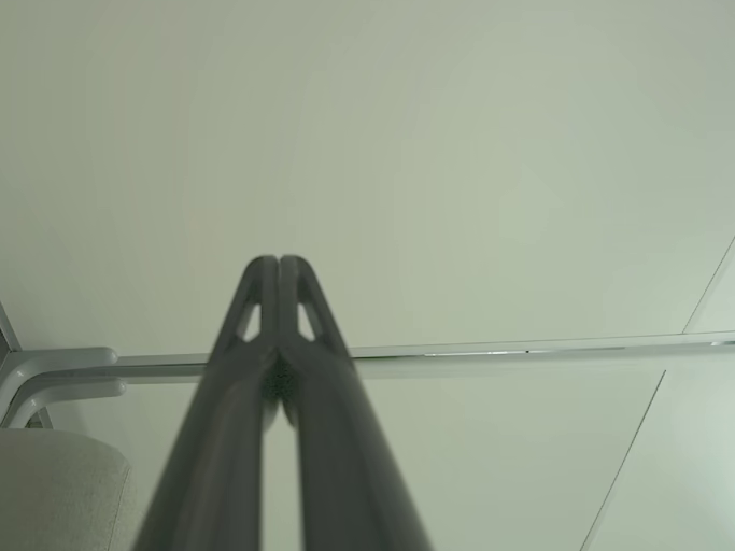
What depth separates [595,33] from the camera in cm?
64.5

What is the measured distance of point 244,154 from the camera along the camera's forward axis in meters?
0.67

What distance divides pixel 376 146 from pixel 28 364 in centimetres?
68.1

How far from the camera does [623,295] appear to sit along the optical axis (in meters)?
0.92

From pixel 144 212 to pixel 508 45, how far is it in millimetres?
521

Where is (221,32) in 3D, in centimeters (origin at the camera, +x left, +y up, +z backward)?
(16.8, 28.2, -57.4)

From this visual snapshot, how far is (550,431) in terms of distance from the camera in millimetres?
1105

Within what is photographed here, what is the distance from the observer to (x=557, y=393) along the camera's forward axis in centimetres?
103.8

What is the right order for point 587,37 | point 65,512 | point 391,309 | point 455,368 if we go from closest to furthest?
1. point 65,512
2. point 587,37
3. point 391,309
4. point 455,368

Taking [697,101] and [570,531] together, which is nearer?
[697,101]

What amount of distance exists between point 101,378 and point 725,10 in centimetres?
105.3

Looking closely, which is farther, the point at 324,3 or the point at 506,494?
the point at 506,494

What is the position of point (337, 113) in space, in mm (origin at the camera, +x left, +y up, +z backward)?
(38, 207, -660)

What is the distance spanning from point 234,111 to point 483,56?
31.3 centimetres

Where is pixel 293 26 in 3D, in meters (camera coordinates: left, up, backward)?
(0.085, 0.290, -0.585)

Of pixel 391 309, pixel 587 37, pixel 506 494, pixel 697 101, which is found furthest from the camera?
pixel 506 494

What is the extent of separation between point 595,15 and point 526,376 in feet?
1.99

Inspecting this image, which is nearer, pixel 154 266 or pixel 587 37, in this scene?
pixel 587 37

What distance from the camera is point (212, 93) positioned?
617 mm

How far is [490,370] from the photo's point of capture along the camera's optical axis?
38.57 inches

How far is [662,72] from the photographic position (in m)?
0.69

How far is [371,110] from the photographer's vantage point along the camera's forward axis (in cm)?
66.3

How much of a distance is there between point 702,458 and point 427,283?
2.569 feet
